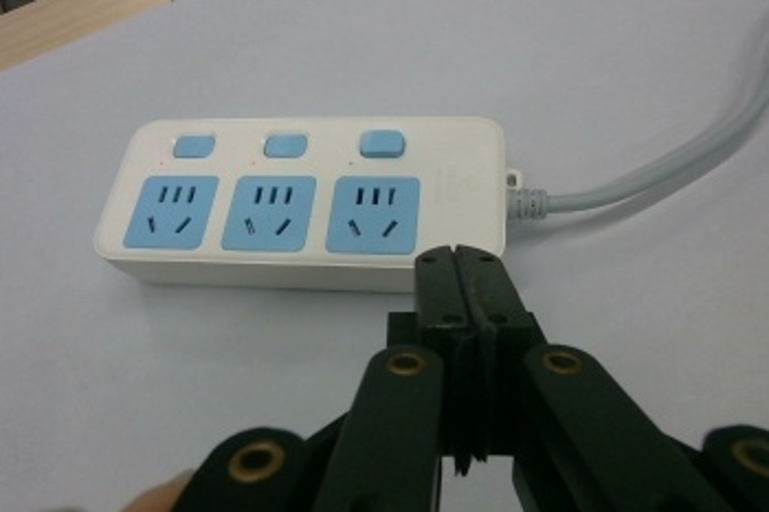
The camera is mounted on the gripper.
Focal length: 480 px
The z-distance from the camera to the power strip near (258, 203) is 19 cm.
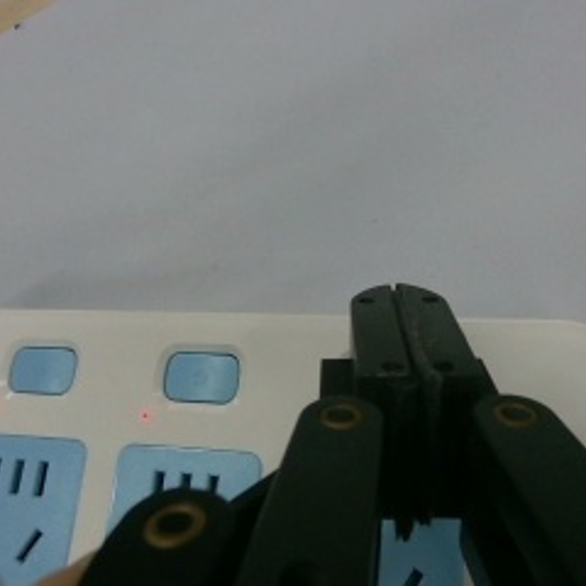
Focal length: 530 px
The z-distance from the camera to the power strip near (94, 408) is 12 cm.
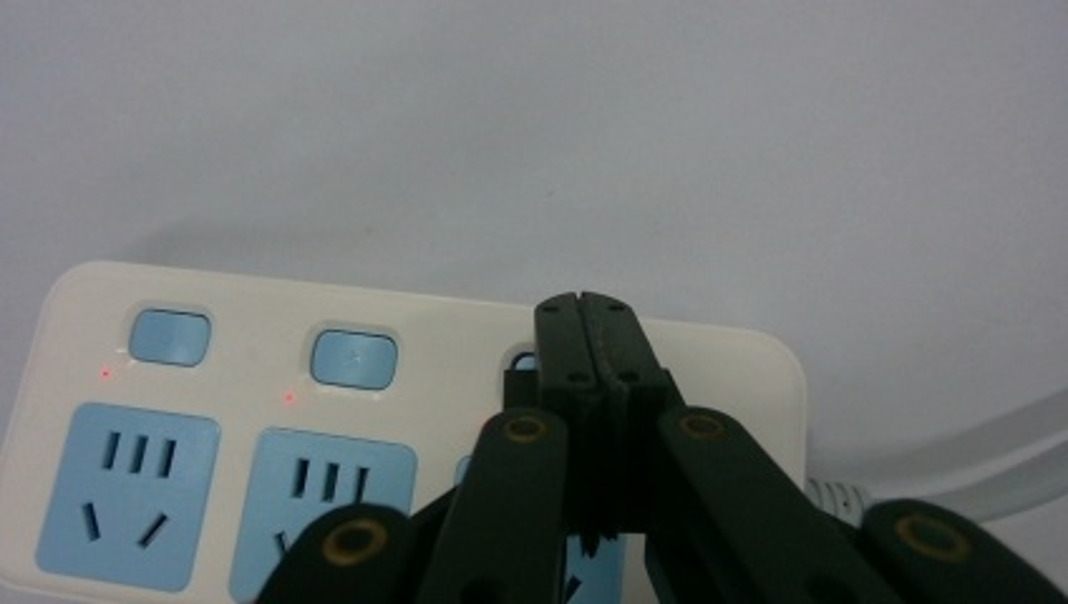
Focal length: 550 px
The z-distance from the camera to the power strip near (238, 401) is 11 cm.
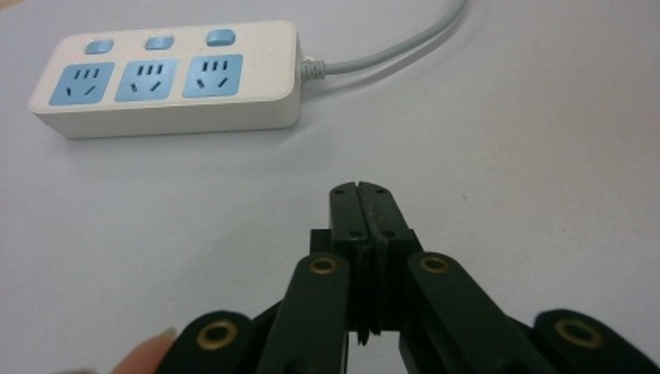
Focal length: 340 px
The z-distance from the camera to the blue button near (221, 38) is 22 cm.
